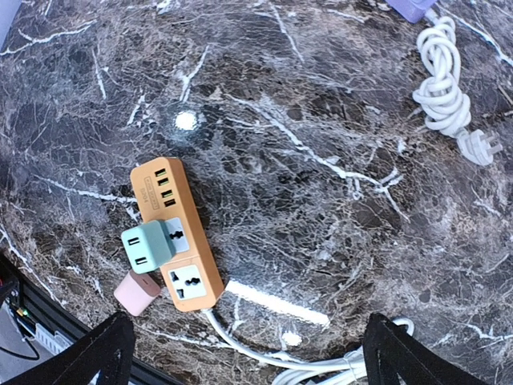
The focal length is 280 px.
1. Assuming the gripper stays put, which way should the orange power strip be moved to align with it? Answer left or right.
right
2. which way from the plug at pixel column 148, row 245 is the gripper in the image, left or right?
right
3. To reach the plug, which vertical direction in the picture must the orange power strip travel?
down
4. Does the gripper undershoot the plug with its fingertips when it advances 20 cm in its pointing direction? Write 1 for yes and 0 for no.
0
